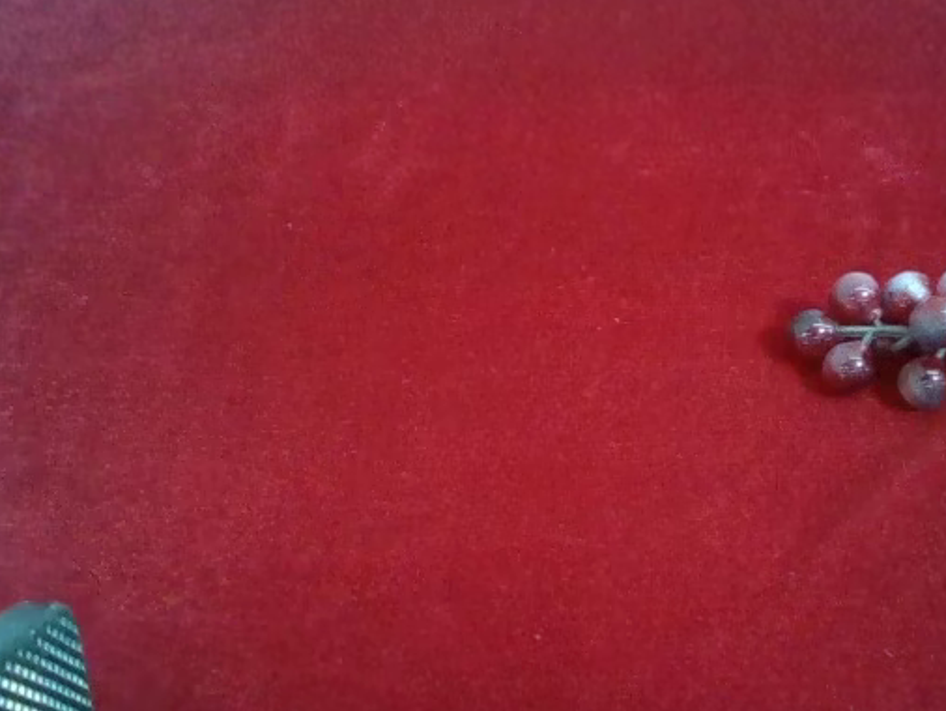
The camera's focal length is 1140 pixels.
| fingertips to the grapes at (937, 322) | 0.322 meters |
